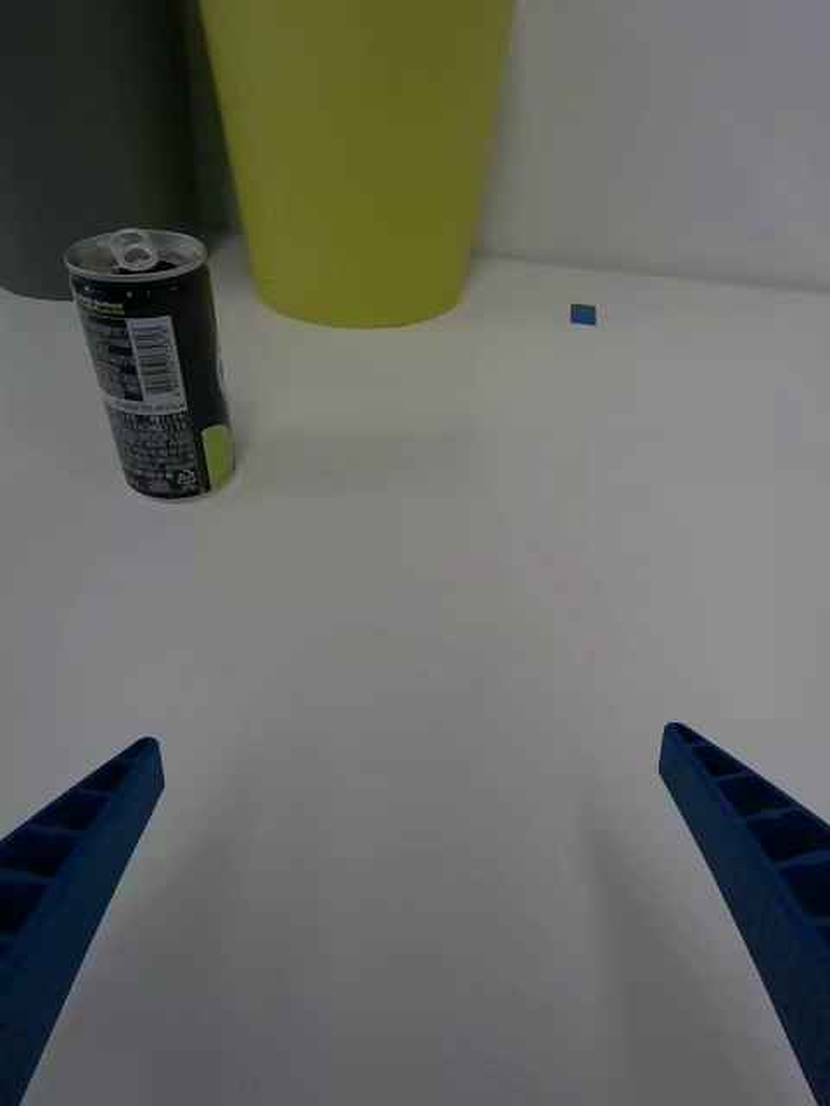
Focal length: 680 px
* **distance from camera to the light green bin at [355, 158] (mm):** 388
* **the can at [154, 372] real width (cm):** 5.0
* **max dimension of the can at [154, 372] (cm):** 11.2
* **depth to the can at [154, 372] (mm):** 265
